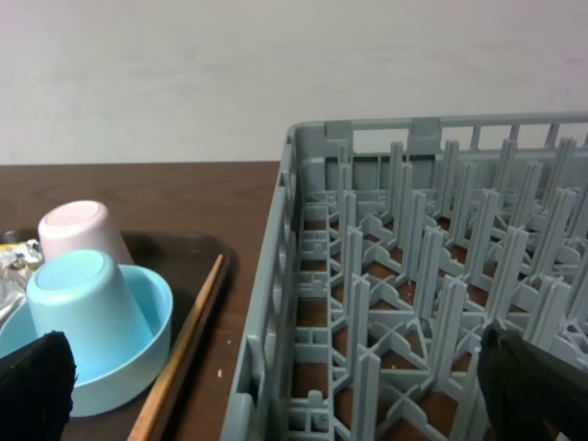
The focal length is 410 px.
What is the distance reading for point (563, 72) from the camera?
52.5cm

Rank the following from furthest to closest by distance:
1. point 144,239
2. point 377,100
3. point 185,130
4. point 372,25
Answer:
point 185,130, point 377,100, point 372,25, point 144,239

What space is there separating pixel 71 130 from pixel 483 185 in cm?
59.1

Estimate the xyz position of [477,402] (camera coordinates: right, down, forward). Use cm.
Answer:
(9.5, 9.5, 22.0)

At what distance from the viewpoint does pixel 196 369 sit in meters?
0.30

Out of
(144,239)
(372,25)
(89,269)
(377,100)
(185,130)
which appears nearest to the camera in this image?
(89,269)

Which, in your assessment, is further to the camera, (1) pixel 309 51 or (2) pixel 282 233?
(1) pixel 309 51

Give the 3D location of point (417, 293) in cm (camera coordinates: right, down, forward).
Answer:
(9.1, 5.4, 31.2)

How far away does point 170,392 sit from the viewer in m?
0.26

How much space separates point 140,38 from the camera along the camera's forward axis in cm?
54.7

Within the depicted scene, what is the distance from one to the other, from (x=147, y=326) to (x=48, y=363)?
22.0 cm

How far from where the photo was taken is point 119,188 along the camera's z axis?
1.876 feet

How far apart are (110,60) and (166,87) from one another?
87 millimetres

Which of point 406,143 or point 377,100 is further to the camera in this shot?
point 377,100

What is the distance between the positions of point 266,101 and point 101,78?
0.806 feet

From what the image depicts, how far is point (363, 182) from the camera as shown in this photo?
479 mm

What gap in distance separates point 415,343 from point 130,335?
19.7 centimetres

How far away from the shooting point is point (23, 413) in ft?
0.25

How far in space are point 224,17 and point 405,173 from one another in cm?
31.8

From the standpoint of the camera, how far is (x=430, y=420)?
0.834ft

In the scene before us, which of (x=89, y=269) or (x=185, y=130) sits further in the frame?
(x=185, y=130)

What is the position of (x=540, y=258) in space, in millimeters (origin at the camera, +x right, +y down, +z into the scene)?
(201, 31, 347)

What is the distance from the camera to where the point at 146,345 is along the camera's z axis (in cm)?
28.2
